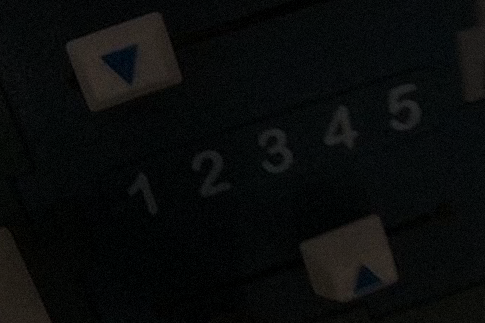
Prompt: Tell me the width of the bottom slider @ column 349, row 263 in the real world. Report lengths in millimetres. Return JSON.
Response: {"answer_mm": 19}

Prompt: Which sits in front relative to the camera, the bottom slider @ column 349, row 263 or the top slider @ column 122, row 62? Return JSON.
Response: {"answer": "top slider"}

